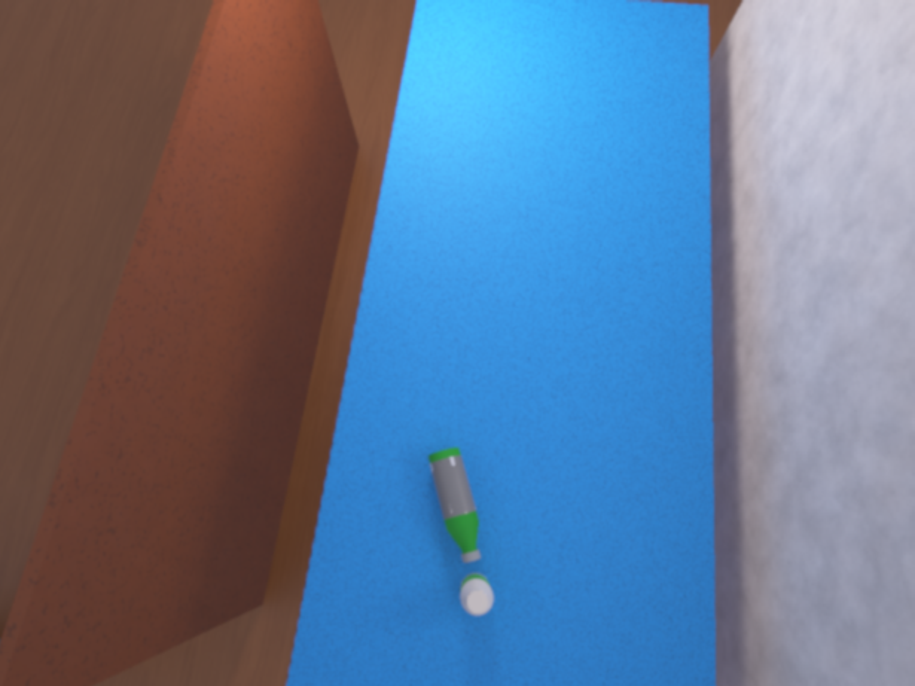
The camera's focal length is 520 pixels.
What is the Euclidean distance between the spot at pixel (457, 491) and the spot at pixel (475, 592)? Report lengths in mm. Around 163 mm
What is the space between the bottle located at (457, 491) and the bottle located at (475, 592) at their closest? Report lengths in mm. Around 22 mm
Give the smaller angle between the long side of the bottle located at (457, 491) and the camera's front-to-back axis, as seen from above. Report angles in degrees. Around 14 degrees
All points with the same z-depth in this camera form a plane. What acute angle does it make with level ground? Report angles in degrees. Around 18 degrees
